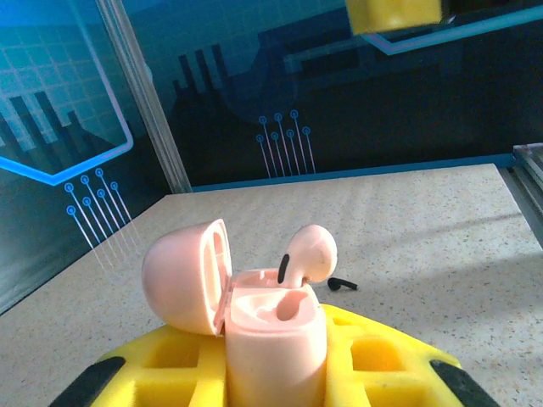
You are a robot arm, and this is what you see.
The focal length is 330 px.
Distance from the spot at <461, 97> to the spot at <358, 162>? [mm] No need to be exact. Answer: 214
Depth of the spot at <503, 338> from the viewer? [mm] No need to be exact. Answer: 261
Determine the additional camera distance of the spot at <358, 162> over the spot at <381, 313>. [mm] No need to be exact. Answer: 369
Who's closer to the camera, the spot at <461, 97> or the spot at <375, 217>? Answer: spot at <375, 217>
